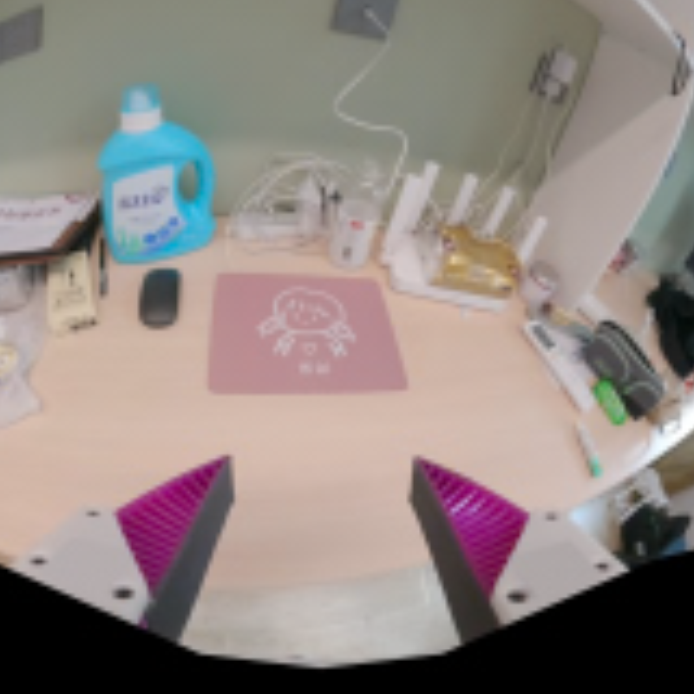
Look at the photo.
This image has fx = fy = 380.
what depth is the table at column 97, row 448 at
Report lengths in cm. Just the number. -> 35.1
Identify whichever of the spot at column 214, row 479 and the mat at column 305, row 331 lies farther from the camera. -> mat at column 305, row 331
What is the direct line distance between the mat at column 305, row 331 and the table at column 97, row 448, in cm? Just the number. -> 31.6
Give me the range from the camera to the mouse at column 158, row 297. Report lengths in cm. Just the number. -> 46.8
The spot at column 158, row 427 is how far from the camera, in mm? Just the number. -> 390
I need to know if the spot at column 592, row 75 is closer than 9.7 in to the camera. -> no
